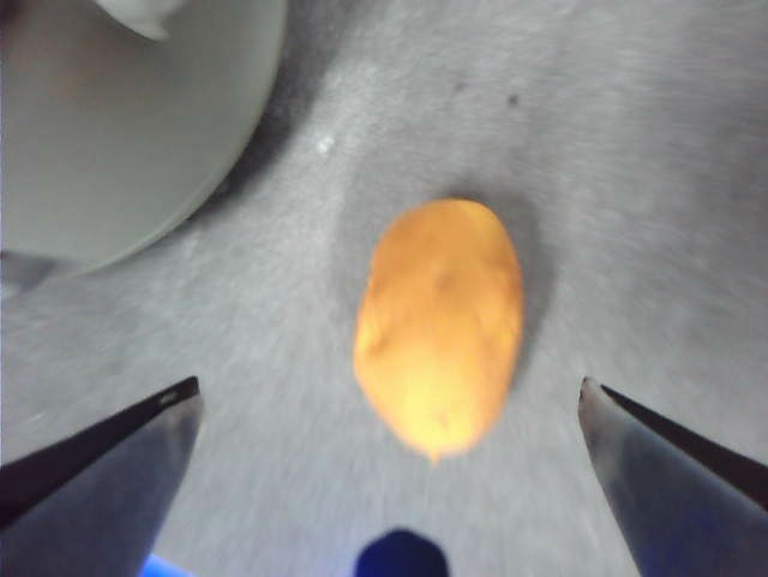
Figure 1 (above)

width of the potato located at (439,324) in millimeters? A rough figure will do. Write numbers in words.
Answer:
Sixty millimetres.
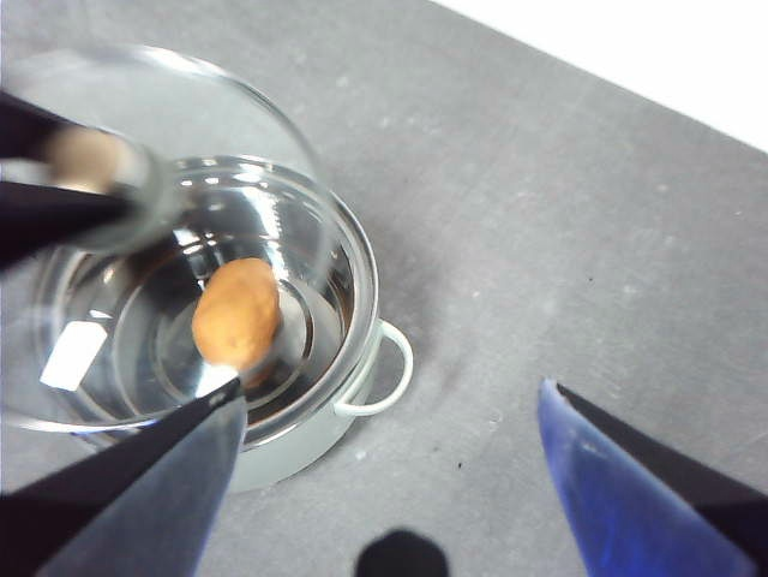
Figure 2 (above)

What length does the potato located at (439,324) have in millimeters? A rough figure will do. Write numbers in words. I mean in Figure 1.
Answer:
Ninety-two millimetres.
